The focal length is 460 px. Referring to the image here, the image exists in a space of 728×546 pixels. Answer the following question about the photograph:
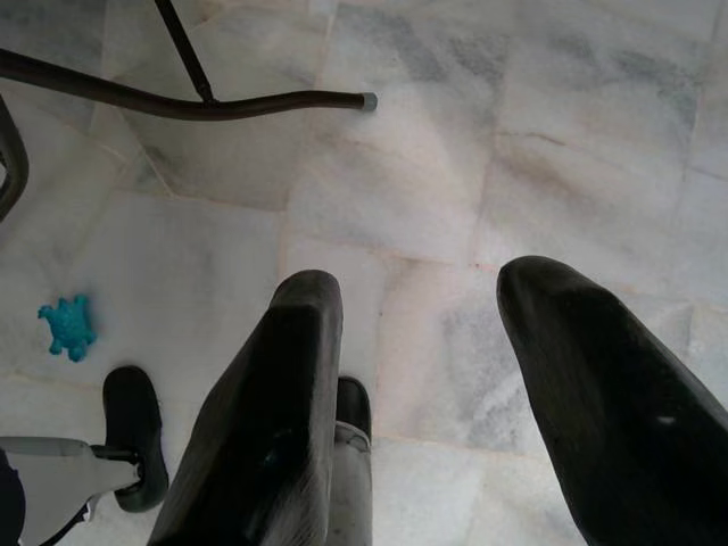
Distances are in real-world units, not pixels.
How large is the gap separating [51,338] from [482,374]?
0.61 meters

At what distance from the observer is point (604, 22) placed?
2.283ft

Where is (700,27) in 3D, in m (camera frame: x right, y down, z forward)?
(0.487, -0.362, 0.698)

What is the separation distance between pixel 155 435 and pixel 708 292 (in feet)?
2.63

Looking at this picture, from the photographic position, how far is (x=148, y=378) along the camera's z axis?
0.65 meters

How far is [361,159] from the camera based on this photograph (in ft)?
2.21

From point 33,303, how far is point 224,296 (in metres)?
0.28

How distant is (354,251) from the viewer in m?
0.66

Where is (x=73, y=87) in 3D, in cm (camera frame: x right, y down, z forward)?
(-26.4, -16.2, 40.5)

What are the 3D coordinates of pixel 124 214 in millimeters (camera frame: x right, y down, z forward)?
(-359, -81, 667)

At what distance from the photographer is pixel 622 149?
0.68 meters

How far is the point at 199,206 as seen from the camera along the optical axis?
667 mm

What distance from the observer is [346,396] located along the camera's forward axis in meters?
0.63

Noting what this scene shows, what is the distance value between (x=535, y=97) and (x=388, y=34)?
23.7 centimetres

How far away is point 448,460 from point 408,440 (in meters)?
0.06

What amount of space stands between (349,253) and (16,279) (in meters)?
0.48

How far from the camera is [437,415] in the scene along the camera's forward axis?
647mm

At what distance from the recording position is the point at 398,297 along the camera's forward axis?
0.66 m
